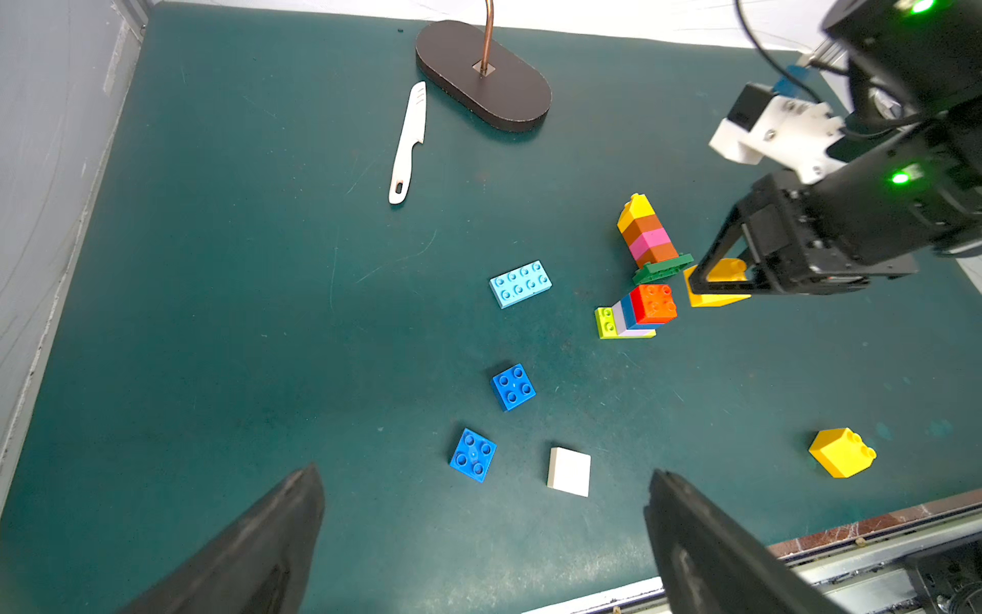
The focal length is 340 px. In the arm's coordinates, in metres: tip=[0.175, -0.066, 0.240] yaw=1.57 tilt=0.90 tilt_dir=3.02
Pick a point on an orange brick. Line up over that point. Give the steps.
Orange brick: at (652, 303)
Where the gripper would land: (446, 473)
Offset right in the picture ~ 0.187 m
Offset up in the picture ~ 0.137 m
Picture right, in the arm's axes = (cos(yaw), sin(yaw)) = (cos(1.57), sin(1.57)) = (0.001, 1.000)
Picture up, in the arm's axes = (-sin(yaw), cos(yaw)) = (-1.000, 0.001)
Move = offset right * picture right + offset up * picture up = 0.187 * (0.001, 1.000) + 0.137 * (-1.000, 0.001) = (-0.137, 0.187) m
Goal = tip + move = (0.175, -0.066) + (-0.137, 0.187) = (0.038, 0.121) m
Distance to move = sqrt((-0.137)**2 + 0.187**2) = 0.232 m
Lined up before the move (within 0.02 m)? 0.232 >= 0.02, so no
